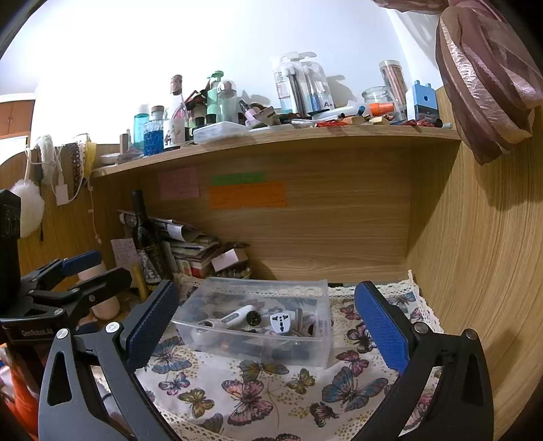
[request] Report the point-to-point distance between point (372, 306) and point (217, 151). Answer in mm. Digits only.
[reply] 286
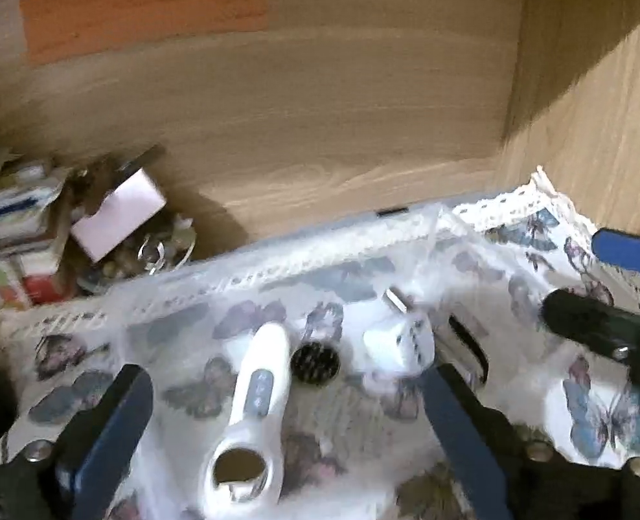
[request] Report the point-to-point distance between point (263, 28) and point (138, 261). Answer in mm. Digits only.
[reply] 220
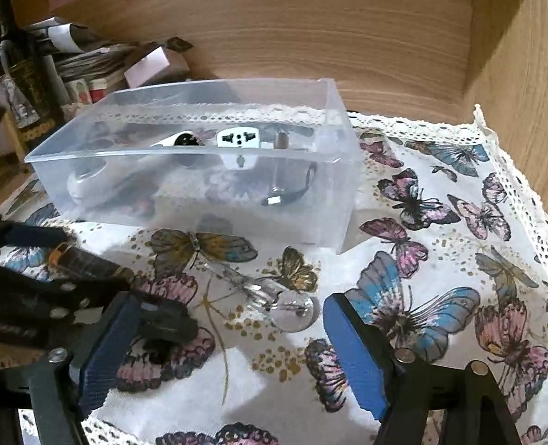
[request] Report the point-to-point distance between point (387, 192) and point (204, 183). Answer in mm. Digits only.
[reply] 162
